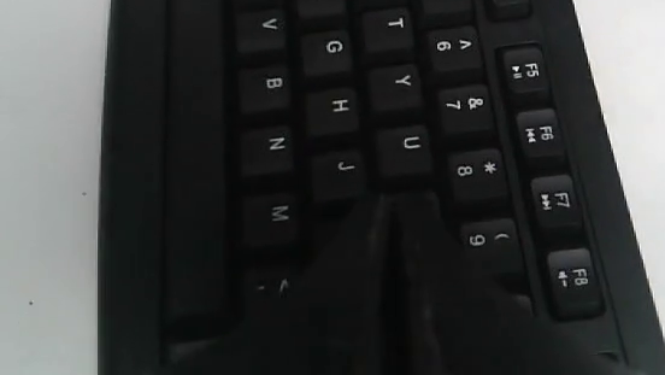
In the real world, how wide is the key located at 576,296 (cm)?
1.2 cm
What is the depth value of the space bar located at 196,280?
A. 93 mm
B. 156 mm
B
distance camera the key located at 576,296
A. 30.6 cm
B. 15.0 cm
B
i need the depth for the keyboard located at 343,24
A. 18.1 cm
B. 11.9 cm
A
